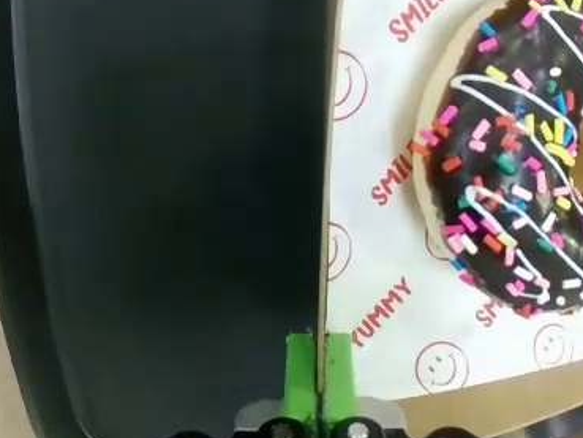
1. Find the distance between the little box seen at (x=392, y=222) and the camera. Give it in m. Round it.
about 0.17 m
2. Distance, the donut seen at (x=558, y=147) to the little box seen at (x=392, y=222)? Give it in m. Round it.
about 0.05 m
3. The tray seen at (x=139, y=119) is how far from the spot at pixel (x=463, y=336)? Give it in m. Round it.
about 0.12 m
4. How far from the camera would you say the spot at pixel (x=463, y=336) is? Give it in m. Round it.
about 0.18 m
